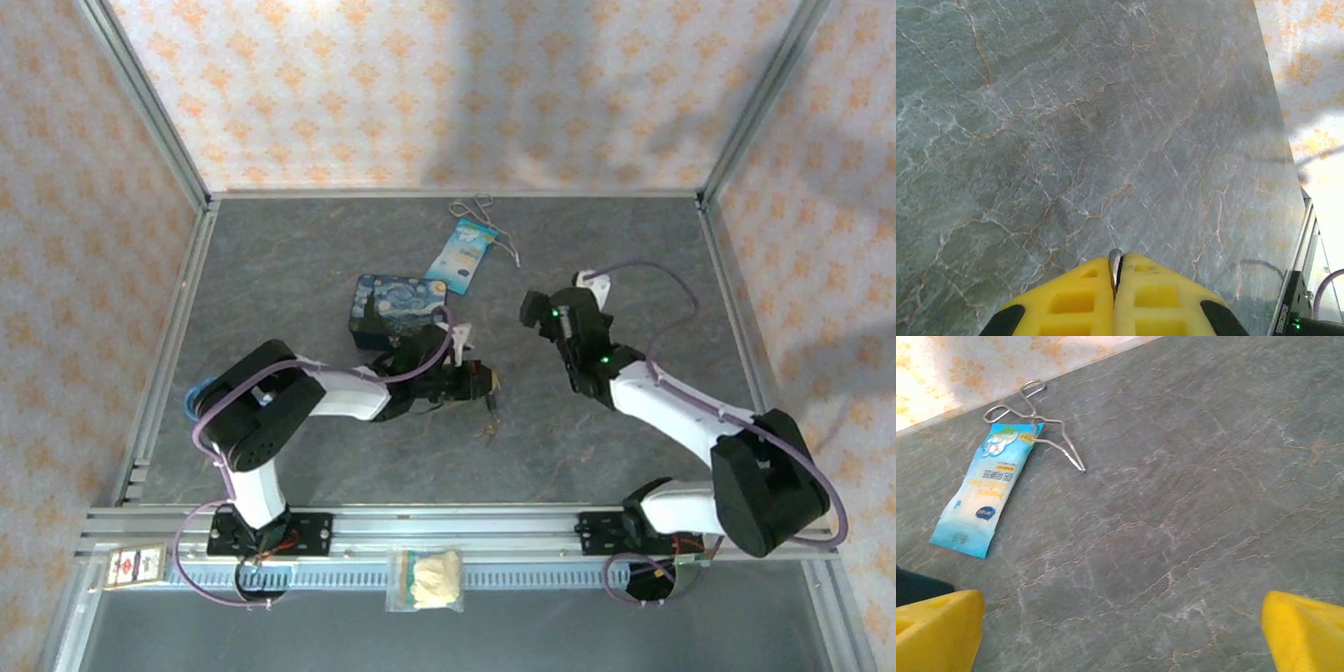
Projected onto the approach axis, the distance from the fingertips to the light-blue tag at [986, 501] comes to eight inches.
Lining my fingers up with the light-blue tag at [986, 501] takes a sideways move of six inches left.
